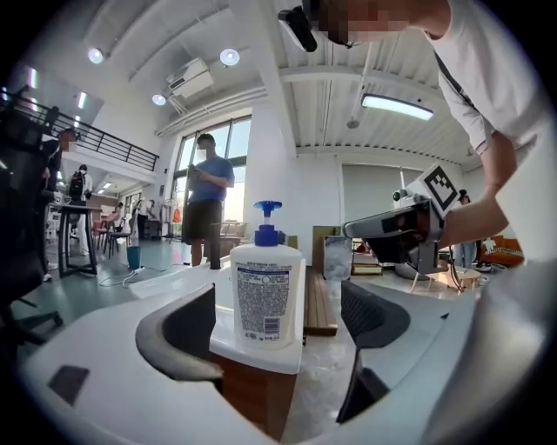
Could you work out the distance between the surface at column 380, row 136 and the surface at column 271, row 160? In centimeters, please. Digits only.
272.4
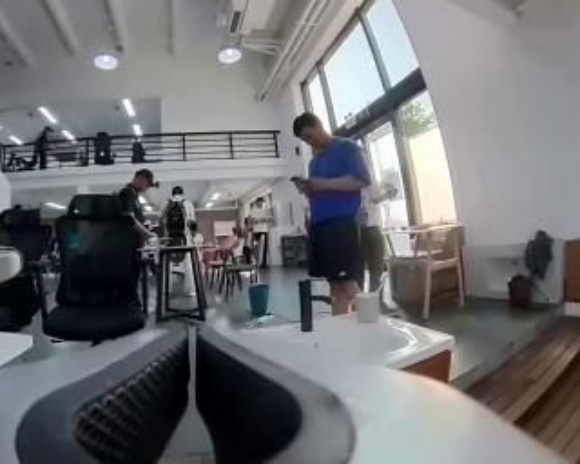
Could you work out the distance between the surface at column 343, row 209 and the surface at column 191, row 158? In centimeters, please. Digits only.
529.8
